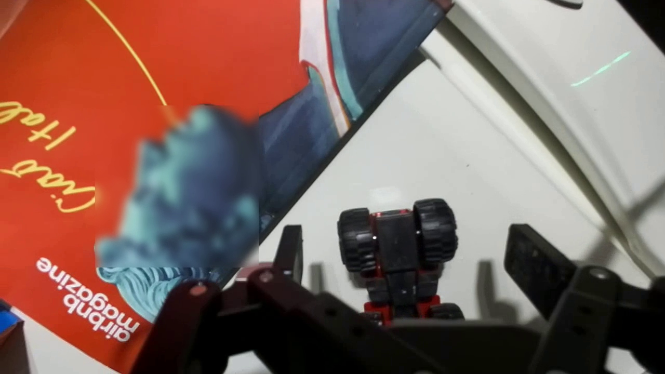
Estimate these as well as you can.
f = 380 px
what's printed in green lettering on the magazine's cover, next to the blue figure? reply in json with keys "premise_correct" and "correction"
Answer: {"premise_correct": false, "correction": "the lettering on the cover is yellow and white, not green"}
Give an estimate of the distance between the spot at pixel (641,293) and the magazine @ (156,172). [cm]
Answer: 20.8 centimetres
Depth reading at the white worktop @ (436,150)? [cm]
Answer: 20.2 centimetres
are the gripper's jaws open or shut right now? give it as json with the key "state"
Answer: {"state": "open"}
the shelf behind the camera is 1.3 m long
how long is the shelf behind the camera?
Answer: the shelf behind the camera is 1.3 m long.
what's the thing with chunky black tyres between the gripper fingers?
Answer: a toy car
